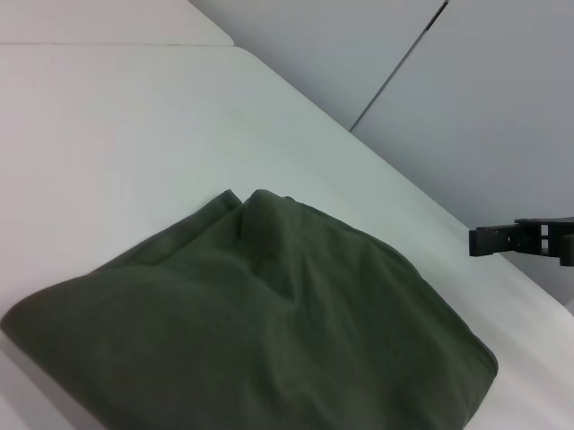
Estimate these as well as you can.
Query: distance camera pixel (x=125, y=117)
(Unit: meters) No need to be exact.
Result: 0.45m
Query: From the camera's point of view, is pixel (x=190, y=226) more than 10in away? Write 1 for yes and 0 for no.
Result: 1
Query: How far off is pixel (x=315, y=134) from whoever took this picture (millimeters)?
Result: 678mm
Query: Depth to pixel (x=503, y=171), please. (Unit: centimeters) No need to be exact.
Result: 76cm
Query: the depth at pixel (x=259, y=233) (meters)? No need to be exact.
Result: 0.36m
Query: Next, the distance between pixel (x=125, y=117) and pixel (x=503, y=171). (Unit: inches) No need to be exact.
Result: 21in
